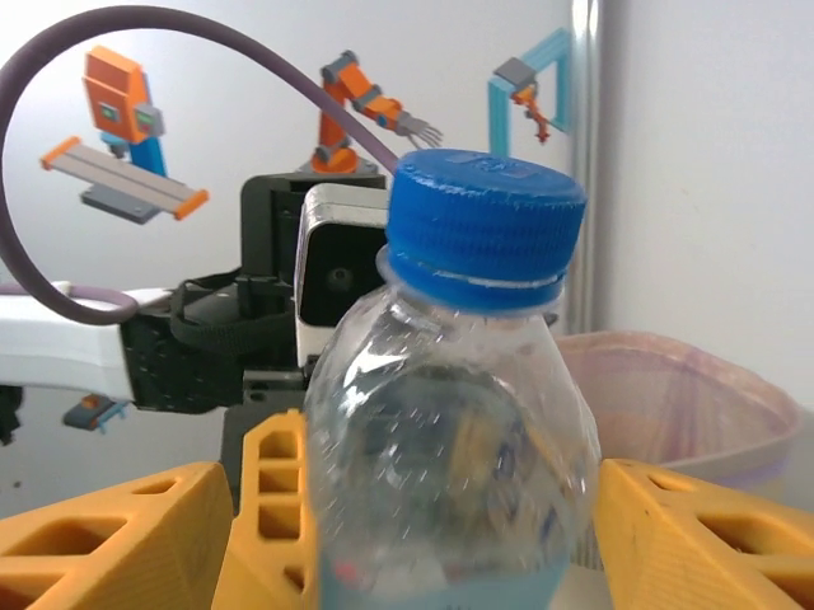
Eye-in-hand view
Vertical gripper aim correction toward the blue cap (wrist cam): Up.
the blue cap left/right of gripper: Right.
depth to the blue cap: 0.077 m.
